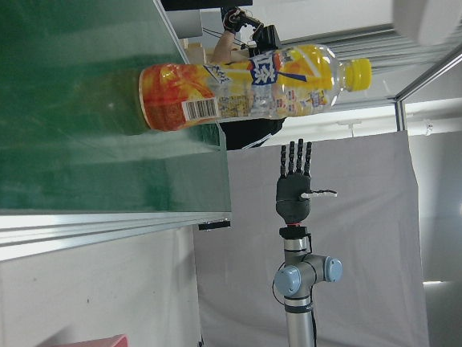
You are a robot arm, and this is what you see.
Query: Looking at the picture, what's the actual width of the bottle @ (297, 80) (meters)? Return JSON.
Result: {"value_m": 0.057}
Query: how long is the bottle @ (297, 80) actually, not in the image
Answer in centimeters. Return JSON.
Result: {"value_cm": 22.7}
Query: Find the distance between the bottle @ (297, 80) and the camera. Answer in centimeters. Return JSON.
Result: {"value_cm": 34.8}
